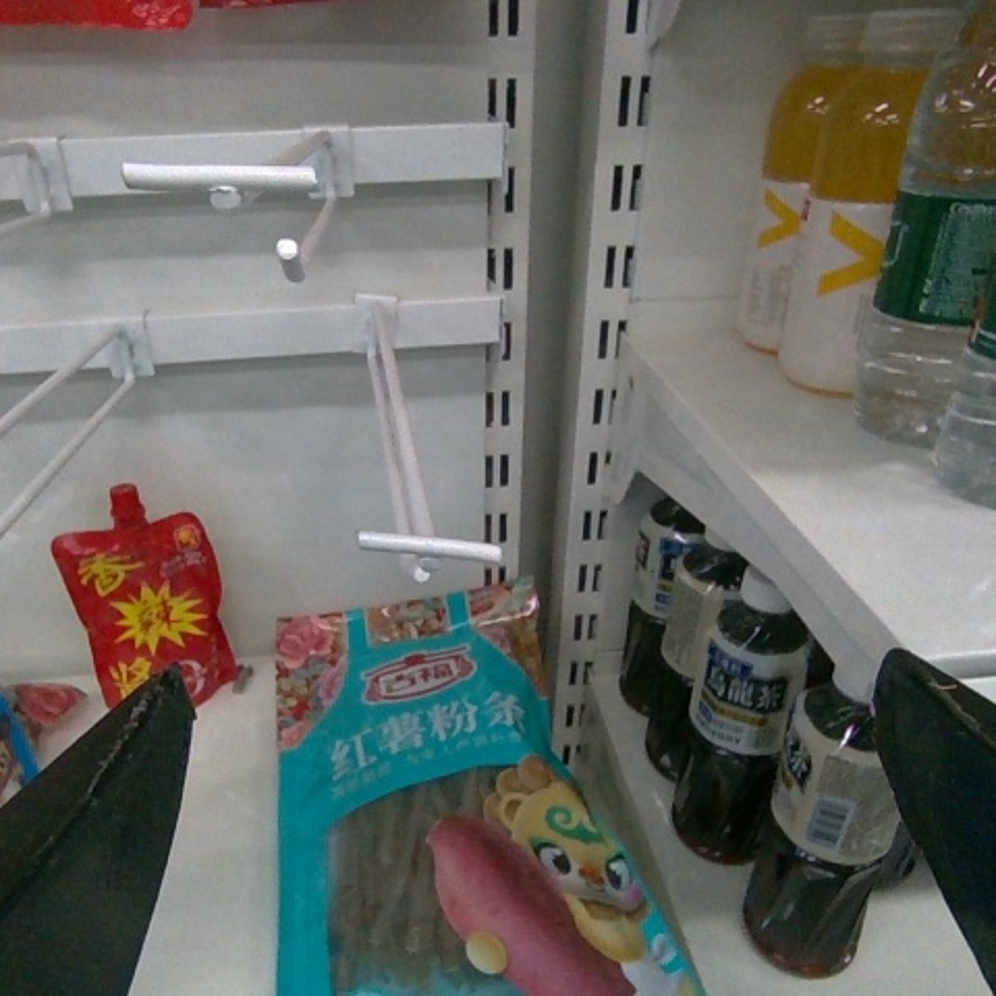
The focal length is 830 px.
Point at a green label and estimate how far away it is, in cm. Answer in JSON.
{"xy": [943, 237], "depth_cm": 35.8}
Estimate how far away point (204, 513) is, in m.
0.580
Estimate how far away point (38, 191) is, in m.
0.445
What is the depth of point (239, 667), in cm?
62.5
